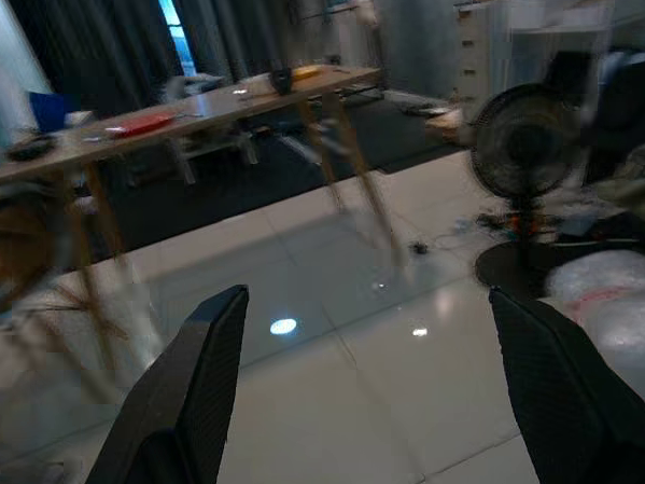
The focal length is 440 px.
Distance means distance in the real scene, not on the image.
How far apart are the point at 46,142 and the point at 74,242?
0.283m

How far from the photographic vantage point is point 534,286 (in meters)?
1.273

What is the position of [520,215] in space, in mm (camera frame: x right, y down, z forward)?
(582, -79, 1280)

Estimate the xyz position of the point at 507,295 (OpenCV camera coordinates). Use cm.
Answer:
(4.4, 1.3, 10.3)

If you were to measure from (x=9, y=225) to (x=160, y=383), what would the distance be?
125.3 centimetres

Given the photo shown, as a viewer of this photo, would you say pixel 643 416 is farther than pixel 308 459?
No

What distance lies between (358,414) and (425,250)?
0.736 meters

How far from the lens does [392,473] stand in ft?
2.928

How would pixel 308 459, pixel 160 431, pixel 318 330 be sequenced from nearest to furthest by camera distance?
pixel 160 431 < pixel 308 459 < pixel 318 330

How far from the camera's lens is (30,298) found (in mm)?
1049

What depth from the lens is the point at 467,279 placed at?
1.395 meters

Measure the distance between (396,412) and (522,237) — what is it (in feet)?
2.178

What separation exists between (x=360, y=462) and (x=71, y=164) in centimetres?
96.2

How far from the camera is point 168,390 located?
0.068m

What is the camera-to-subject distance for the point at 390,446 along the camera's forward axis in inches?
37.11

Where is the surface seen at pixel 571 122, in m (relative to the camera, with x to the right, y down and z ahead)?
(0.620, -0.298, 1.085)

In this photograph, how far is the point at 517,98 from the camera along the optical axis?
114.1 cm

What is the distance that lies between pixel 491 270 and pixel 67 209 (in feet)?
4.098

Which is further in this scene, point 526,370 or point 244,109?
point 244,109

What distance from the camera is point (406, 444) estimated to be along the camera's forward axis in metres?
0.941

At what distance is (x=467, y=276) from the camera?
4.614ft

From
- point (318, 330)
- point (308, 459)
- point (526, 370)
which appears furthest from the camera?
point (318, 330)

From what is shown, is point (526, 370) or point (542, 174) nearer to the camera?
point (526, 370)
